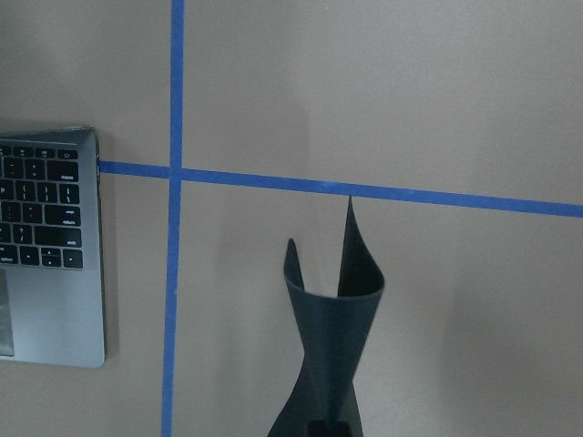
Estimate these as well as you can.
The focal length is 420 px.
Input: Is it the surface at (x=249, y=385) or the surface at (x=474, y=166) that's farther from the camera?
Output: The surface at (x=249, y=385)
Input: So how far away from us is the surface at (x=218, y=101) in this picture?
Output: Approx. 33.3 centimetres
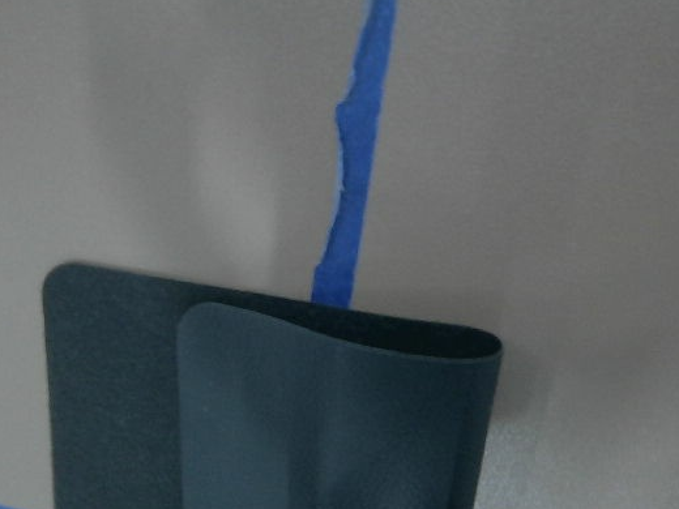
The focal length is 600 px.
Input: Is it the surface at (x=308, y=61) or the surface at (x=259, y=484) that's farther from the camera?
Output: The surface at (x=259, y=484)
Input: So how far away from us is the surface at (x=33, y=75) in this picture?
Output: Approx. 14.5 centimetres
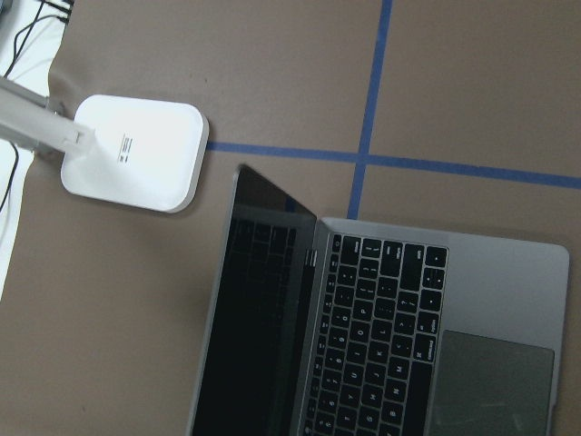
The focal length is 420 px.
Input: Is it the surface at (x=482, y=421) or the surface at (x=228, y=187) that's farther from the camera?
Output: The surface at (x=228, y=187)
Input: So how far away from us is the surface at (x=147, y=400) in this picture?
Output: Approx. 43.3 centimetres
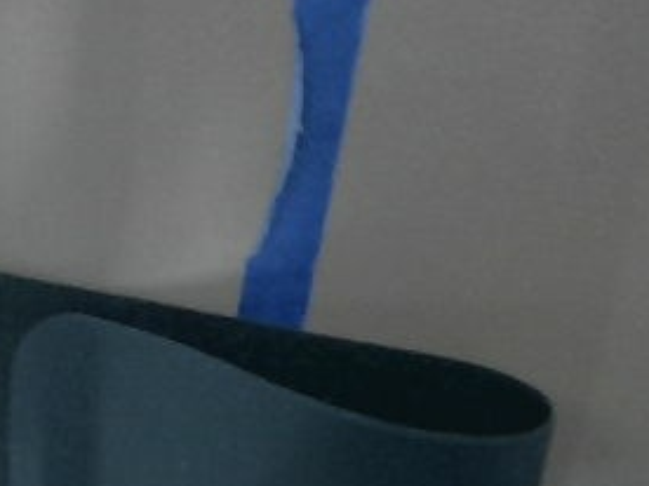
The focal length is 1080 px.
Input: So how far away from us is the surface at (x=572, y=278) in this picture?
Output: Approx. 16.0 centimetres
